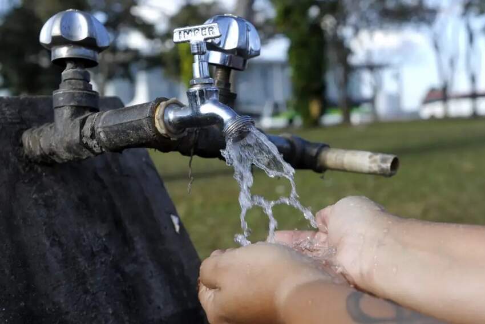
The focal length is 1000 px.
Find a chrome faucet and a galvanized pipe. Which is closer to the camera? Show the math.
Chrome faucet: pixel (200, 93), depth ≈ 95.8 cm
Galvanized pipe: pixel (358, 161), depth ≈ 118.8 cm
Compare the depths: 95.8 < 118.8
Closer: chrome faucet
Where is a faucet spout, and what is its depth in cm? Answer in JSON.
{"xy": [205, 115], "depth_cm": 95.6}
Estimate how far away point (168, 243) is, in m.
1.216
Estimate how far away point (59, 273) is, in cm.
106.6
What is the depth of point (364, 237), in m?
0.958
